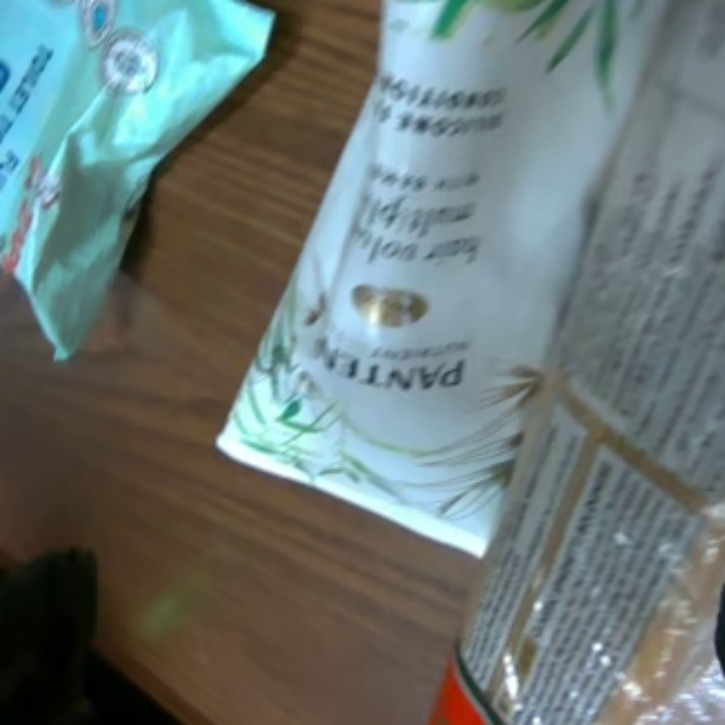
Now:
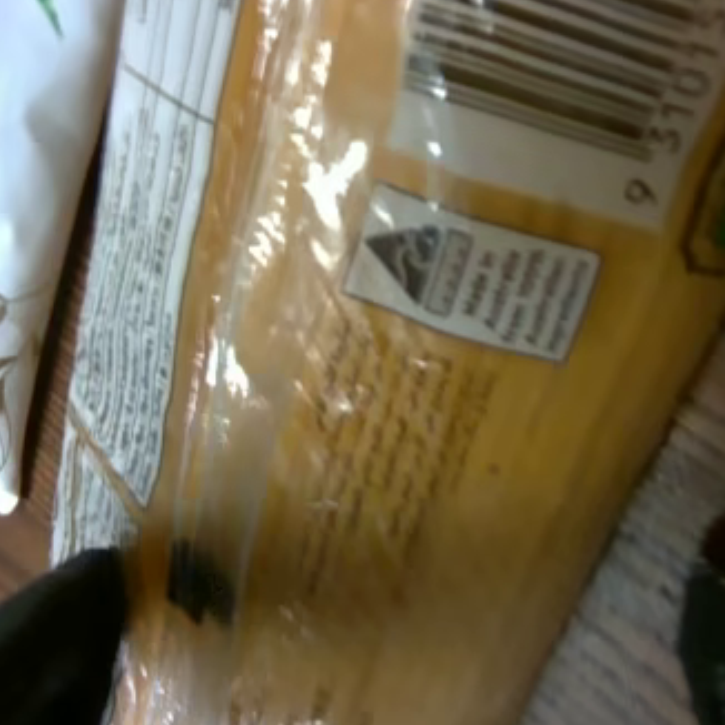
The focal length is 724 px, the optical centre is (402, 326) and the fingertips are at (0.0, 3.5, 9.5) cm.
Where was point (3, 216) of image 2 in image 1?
[550, 297]
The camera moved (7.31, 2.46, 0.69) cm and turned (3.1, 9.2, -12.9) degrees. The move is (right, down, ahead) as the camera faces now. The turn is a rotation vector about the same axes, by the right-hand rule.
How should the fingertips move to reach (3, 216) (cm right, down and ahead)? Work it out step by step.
In image 1: (550, 297)
Lens distortion: small
Without the rotation = (550, 297) rotated by (-3.1, -9.2, 12.9) degrees = (431, 356)
Shift in x = 431 - 3 = 428 px
Pixels from centre = 431 - 402 = 29 px
Depth = (focal length · move right - pixels from centre · move ahead) / shift = (724 · 7.31 - 29 · 0.69) / 428 = (5292.44 - 20.01) / 428 = 5272.43 / 428 = 12.3 cm
Right of the camera = (x - centre x) · depth / focal length = (3 - 402) · 12.3 / 724 = -6.8 cm
Down from the camera = (y - centre y) · depth / focal length = (216 - 326) · 12.3 / 724 = -1.9 cm
Offset = (right, down, depth) - fingertips = (-6.8, -1.9, 12.3) - (0.0, 3.5, 9.5) = (-6.8, -5.4, 2.8) cm
Is that point where the fingertips would close? no
